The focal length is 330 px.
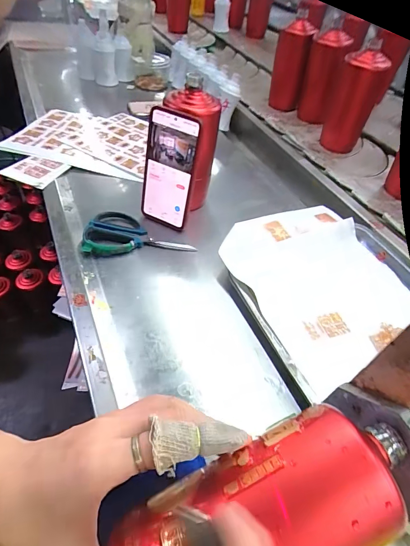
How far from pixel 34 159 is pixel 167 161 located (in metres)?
0.288

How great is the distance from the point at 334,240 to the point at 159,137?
311 millimetres

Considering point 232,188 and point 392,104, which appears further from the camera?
point 392,104

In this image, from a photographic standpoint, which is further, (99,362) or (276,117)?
(276,117)

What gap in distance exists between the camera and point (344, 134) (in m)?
0.721

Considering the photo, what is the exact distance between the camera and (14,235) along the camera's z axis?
112.9 centimetres

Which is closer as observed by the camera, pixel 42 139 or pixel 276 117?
pixel 42 139

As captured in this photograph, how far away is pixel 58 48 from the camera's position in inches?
43.01

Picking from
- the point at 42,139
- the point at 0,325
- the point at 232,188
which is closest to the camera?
the point at 42,139

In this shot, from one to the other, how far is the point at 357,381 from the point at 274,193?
0.536 m

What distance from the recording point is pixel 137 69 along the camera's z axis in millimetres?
965

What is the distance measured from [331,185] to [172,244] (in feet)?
1.115

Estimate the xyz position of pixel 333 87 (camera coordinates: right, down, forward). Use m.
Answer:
(0.288, -0.416, 0.735)

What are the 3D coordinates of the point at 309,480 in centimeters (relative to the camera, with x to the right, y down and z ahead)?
(6.4, 12.8, 20.2)

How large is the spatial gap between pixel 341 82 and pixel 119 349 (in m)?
0.723

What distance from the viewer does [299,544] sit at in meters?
0.188

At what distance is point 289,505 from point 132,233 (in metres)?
0.398

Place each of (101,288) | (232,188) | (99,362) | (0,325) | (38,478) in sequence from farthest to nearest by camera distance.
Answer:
(0,325)
(232,188)
(101,288)
(99,362)
(38,478)

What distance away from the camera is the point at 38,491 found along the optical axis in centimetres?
18.8

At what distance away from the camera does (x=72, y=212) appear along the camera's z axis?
1.753 feet

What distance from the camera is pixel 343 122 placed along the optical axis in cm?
71.4

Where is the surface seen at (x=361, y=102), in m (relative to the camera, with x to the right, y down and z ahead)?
(0.322, -0.350, 0.676)

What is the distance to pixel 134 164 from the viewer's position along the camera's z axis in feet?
2.097
